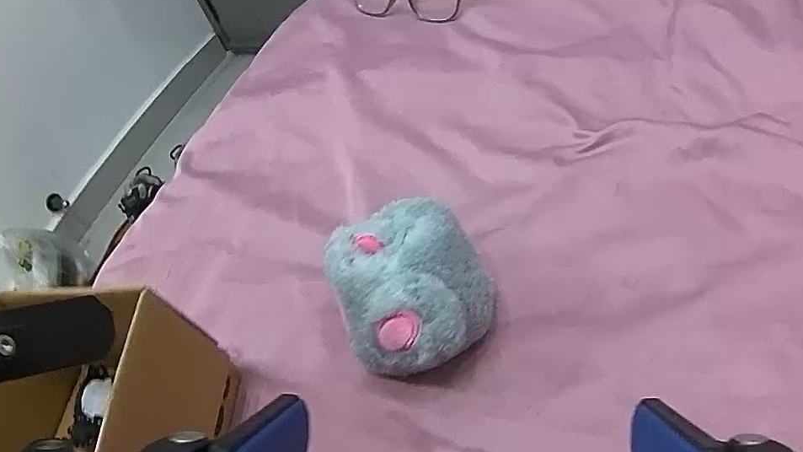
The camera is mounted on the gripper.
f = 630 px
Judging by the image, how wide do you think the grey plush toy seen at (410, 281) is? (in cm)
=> approximately 7 centimeters
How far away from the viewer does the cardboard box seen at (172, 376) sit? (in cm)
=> approximately 29 centimeters
